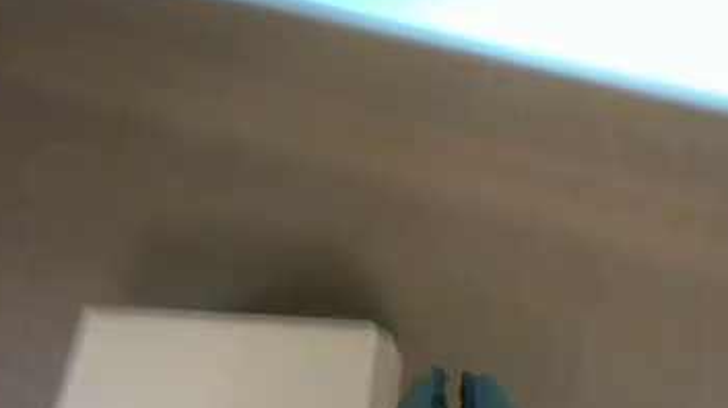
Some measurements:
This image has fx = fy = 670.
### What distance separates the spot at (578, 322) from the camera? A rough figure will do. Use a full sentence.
The z-distance from the camera to the spot at (578, 322) is 480mm.

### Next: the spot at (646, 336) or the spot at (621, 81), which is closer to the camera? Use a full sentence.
The spot at (646, 336) and the spot at (621, 81) differ in depth, and the closer of them is the spot at (646, 336).

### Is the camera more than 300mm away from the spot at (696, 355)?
Yes

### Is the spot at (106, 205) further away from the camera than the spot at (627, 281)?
Yes

